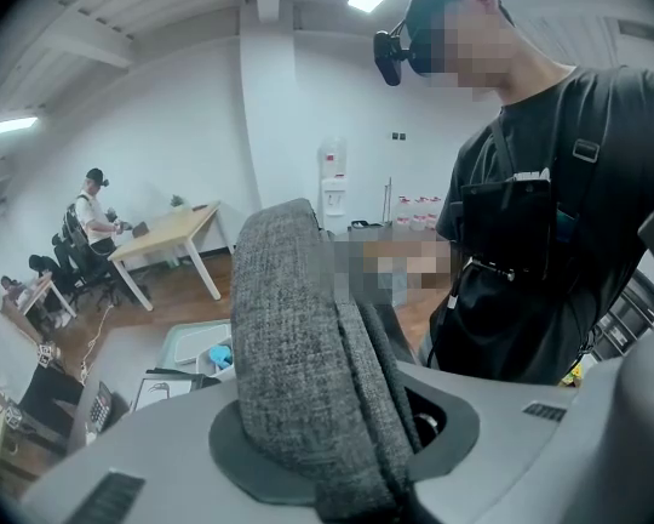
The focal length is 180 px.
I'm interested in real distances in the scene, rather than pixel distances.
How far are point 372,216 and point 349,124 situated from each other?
4.310ft

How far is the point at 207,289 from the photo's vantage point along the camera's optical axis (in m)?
1.92

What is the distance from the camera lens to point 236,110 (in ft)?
5.28

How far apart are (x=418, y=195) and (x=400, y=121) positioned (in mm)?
1150

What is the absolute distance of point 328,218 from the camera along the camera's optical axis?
226.9 cm

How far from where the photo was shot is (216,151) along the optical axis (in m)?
1.79

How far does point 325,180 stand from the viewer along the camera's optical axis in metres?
2.04

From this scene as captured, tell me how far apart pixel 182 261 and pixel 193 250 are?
140.8 centimetres

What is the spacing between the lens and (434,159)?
234.8cm

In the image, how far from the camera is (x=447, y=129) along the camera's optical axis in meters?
2.11

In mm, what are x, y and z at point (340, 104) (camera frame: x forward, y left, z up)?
(1784, -132, 1859)

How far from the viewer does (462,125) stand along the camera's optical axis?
2.11m

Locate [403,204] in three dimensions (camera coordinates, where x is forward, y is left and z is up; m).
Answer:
(2.625, -1.180, 0.903)

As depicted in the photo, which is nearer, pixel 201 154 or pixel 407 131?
pixel 201 154

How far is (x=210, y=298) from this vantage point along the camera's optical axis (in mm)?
1799

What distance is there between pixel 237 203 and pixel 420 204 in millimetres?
2680

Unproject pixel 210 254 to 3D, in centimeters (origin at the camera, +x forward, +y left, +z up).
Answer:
(246.8, 171.1, 11.9)

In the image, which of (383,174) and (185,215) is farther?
(383,174)

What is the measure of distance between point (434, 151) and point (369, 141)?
1083mm

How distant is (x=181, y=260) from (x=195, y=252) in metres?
1.40

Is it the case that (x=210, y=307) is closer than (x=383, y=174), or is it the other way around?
(x=210, y=307)
